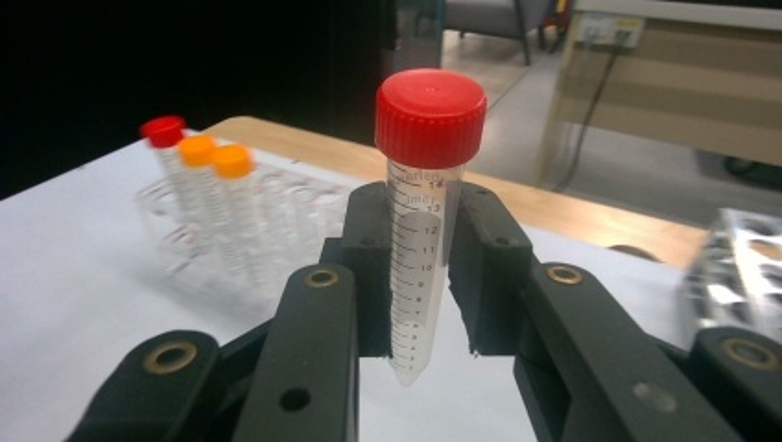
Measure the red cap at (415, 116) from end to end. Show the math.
Physical size ≈ 1.9 cm
Endpoints: (376, 112), (483, 125)
Apparent size = √((483 − 376)² + (125 − 112)²) = 108 px
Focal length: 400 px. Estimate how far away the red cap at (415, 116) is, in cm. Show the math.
Depth = focal length × physical size / apparent size = 400 × 1.9 / 108 = 7.0 cm
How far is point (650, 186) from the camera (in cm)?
168.6
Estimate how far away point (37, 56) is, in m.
0.83
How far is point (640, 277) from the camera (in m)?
0.31
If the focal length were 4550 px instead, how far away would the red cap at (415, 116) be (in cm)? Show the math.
Depth = focal length × physical size / apparent size = 4550 × 1.9 / 108 = 80.0 cm
